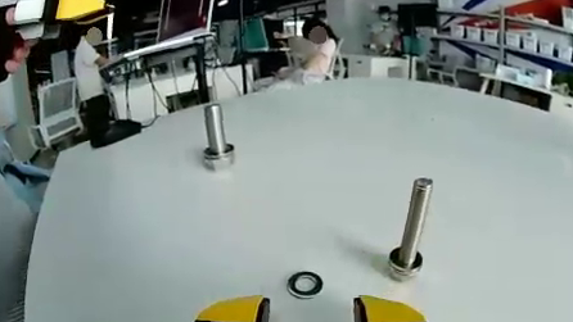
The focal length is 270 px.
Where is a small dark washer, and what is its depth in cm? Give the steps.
Pixel: (305, 284)
Endpoints: (287, 284), (323, 284)
Apparent size = 323 - 287 = 36 px
True size: about 1.9 cm
Distance = focal length * true size / apparent size = 270 * 1.9 / 36 = 14.2 cm
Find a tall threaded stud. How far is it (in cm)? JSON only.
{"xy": [410, 225], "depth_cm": 12.2}
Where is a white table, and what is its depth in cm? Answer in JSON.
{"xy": [514, 169], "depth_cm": 24.5}
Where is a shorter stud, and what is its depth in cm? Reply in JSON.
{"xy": [213, 136], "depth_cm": 26.2}
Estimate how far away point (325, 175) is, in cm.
25.1
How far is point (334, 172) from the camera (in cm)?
25.4
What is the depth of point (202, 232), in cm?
17.8
